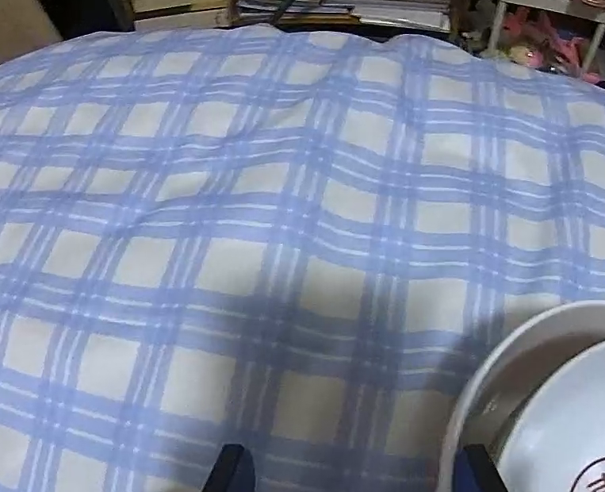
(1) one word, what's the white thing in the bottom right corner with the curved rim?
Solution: Bowl
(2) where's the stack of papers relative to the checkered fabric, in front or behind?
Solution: The stack of papers is behind the checkered fabric.
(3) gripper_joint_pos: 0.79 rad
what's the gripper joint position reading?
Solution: 0.79 rad
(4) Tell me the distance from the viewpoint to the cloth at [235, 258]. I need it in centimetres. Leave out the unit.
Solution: 23.3
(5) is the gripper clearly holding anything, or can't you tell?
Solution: can't tell for sure, one finger is right by the white dishware
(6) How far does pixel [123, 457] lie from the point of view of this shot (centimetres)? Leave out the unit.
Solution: 19.1
